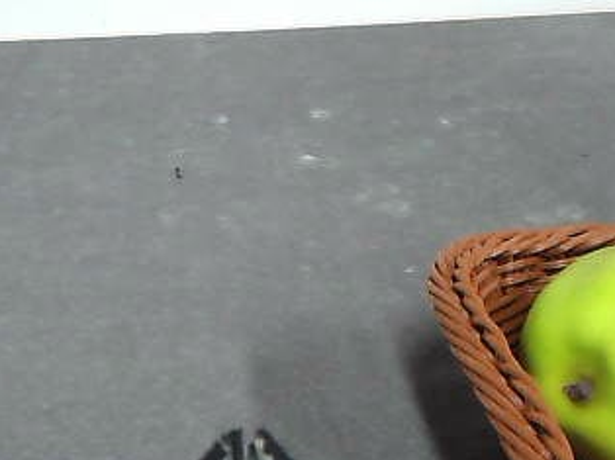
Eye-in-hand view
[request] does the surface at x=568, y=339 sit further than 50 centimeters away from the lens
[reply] No.
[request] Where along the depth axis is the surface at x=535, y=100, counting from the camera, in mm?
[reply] 606
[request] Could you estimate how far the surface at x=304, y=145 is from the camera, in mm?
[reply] 538
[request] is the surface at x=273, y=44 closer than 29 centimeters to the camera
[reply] No.
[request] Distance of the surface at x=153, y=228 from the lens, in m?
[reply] 0.446
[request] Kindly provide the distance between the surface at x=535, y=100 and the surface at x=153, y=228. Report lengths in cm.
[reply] 29.0
